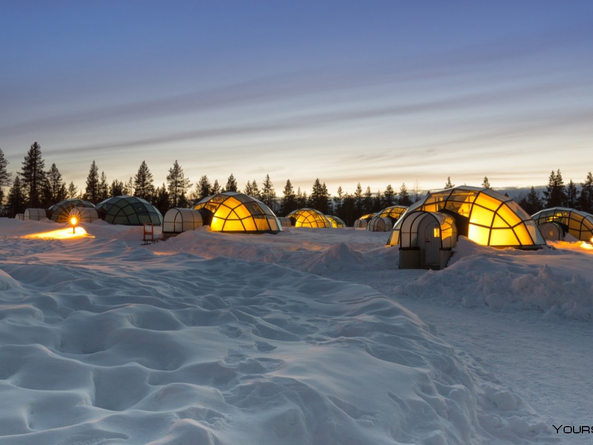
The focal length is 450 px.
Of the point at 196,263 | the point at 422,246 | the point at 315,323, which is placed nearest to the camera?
the point at 315,323

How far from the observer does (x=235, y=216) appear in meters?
29.8

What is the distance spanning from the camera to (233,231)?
29466 millimetres

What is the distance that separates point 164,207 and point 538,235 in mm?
68519

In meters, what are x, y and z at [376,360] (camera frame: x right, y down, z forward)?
(0.91, 1.57, 5.11)

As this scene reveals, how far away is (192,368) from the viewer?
445 cm

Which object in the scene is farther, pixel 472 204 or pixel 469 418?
pixel 472 204

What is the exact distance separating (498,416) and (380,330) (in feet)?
6.98

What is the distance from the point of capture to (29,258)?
14.3 metres

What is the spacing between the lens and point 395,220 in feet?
175

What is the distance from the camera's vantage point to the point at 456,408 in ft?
14.4

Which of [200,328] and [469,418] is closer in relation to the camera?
[469,418]

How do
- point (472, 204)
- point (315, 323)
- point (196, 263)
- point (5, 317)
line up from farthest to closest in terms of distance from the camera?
point (472, 204) → point (196, 263) → point (315, 323) → point (5, 317)

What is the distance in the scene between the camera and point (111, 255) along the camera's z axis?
52.6 ft

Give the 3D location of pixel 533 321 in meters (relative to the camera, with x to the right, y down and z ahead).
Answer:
(4.87, 2.03, 9.17)

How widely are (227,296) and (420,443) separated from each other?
18.1 ft

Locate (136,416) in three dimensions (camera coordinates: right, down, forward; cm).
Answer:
(-115, 139, 328)

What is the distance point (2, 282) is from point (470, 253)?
15.1m

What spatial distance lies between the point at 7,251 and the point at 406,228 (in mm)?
14948

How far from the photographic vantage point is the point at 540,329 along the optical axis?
8.56 meters

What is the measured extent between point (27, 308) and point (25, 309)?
0.06 meters

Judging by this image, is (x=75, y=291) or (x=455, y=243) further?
(x=455, y=243)

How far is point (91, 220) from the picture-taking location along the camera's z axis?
37.6 meters
